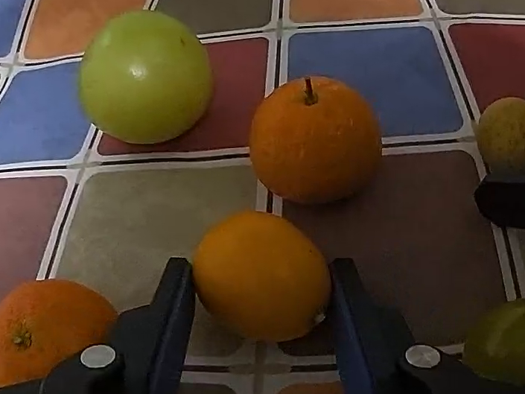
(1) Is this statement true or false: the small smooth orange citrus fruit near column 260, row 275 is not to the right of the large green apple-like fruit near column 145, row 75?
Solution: False
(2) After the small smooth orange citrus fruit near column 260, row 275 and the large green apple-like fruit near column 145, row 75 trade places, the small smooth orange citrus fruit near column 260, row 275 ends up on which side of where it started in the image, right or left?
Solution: Left
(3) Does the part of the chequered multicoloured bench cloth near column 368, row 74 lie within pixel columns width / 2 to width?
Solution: Yes
